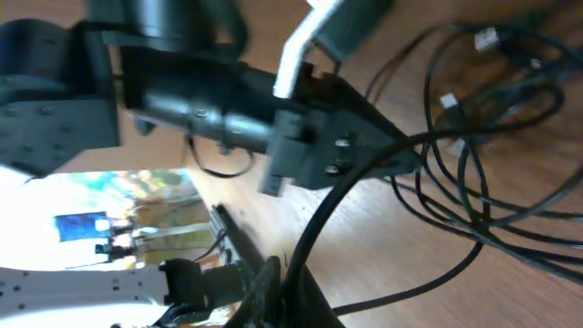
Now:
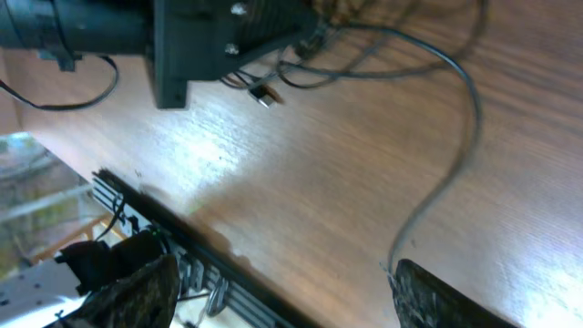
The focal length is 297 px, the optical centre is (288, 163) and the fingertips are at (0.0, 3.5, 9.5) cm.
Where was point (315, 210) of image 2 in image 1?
[383, 280]
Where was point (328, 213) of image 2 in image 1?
[396, 287]
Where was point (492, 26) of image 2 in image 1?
out of view
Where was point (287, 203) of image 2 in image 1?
[356, 266]
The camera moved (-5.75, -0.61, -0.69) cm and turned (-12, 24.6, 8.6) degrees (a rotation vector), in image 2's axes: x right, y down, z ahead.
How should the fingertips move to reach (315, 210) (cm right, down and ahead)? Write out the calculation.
Match in image 1: (383, 280)
Lens distortion: small
With the camera's turn undone = (383, 280) rotated by (12, -24.6, -8.6) degrees = (261, 204)
Shift in x = 261 - 315 = -54 px
Pixels from centre = 261 - 288 = -27 px
Depth = (focal length × move right - pixels from centre × move ahead) / shift = (297 × (-5.75) - (-27) × (-0.69)) / (-54) = (-1707.75 - 18.63) / (-54) = -1726.38 / (-54) = 32.0 cm
Right of the camera = (x - centre x) × depth / focal length = (315 - 288) × 32.0 / 297 = 2.9 cm
Down from the camera = (y - centre y) × depth / focal length = (210 - 163) × 32.0 / 297 = 5.1 cm
Offset = (right, down, depth) - fingertips = (2.9, 5.1, 32.0) - (0.0, 3.5, 9.5) = (2.9, 1.6, 22.5) cm
Between the fingers? no
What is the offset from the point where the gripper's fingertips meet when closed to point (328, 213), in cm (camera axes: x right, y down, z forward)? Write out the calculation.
Match in image 1: (396, 287)
Lens distortion: small
With the camera's turn undone = (396, 287) rotated by (12, -24.6, -8.6) degrees = (273, 207)
Shift in x = 273 - 328 = -55 px
Pixels from centre = 273 - 288 = -15 px
Depth = (focal length × move right - pixels from centre × move ahead) / shift = (297 × (-5.75) - (-15) × (-0.69)) / (-55) = (-1707.75 - 10.35) / (-55) = -1718.1 / (-55) = 31.2 cm
Right of the camera = (x - centre x) × depth / focal length = (328 - 288) × 31.2 / 297 = 4.2 cm
Down from the camera = (y - centre y) × depth / focal length = (213 - 163) × 31.2 / 297 = 5.3 cm
Offset = (right, down, depth) - fingertips = (4.2, 5.3, 31.2) - (0.0, 3.5, 9.5) = (4.2, 1.8, 21.7) cm
Between the fingers? no
